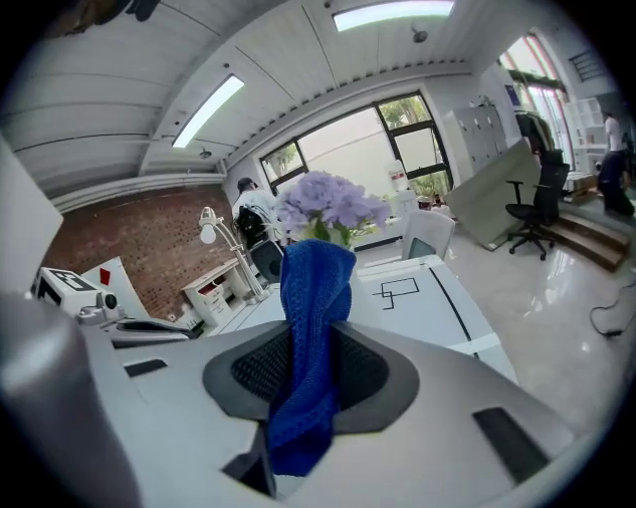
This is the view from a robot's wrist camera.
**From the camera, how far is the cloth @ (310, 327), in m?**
That's 0.087 meters.

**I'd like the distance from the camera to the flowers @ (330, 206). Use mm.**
The camera is 141 millimeters from the flowers @ (330, 206).

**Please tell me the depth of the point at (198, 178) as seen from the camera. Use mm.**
Close to 2444 millimeters.

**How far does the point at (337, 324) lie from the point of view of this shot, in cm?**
Maybe 9.2 centimeters.

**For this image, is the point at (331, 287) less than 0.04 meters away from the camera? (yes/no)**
no

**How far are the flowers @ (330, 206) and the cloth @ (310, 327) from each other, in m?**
My estimate is 0.107 meters.

